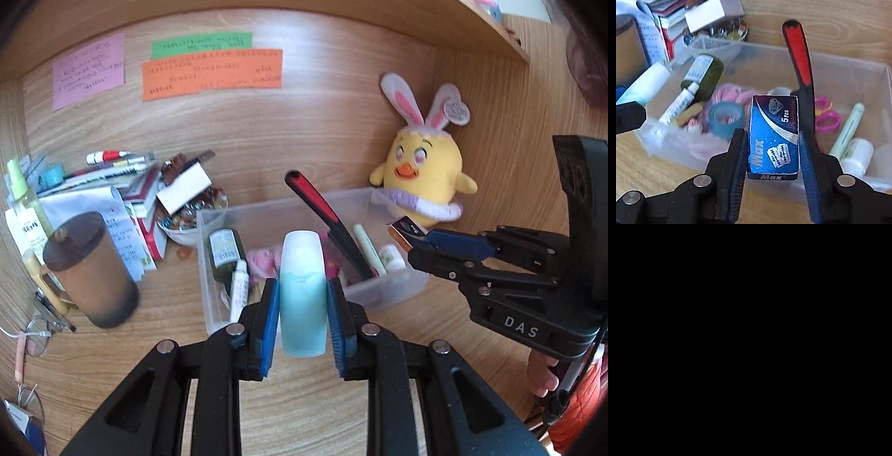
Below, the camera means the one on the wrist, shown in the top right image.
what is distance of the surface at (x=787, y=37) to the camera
267 mm
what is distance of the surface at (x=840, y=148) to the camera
234 mm
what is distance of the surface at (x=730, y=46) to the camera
305 mm
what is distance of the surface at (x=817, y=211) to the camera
75 mm
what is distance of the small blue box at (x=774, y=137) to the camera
125 mm
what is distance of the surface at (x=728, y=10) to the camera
331 mm
